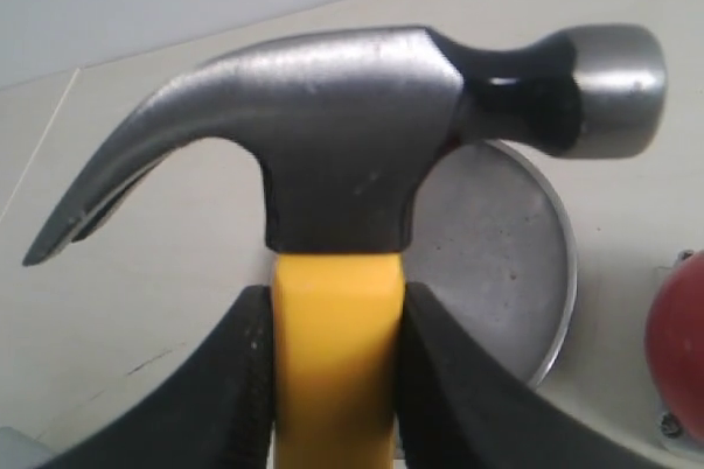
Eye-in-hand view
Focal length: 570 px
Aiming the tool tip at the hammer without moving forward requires zero inches right and two inches up.
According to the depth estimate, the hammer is three inches from the camera.
